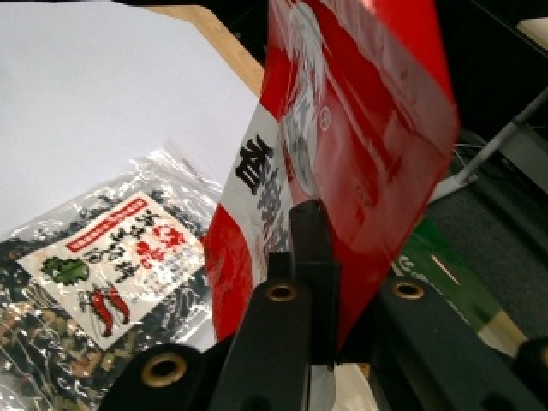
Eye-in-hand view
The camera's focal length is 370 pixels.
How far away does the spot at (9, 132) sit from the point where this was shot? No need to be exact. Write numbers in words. Three hundred ninety-three millimetres.
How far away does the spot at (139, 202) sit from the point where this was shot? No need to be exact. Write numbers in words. Three hundred sixty-two millimetres.
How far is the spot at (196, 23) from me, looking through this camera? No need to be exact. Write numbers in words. Six hundred forty-three millimetres.
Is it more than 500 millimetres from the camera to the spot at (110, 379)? No.
